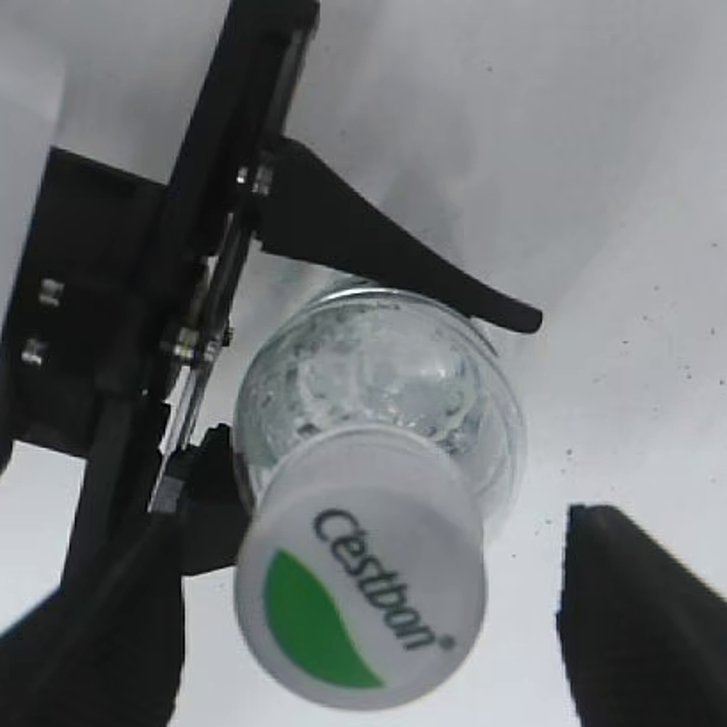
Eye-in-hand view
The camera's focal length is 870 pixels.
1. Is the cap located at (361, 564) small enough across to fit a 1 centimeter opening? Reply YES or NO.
NO
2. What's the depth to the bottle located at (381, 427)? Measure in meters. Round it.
0.13
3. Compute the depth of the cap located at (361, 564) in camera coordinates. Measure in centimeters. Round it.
11
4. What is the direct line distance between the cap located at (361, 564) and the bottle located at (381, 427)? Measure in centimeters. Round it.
2
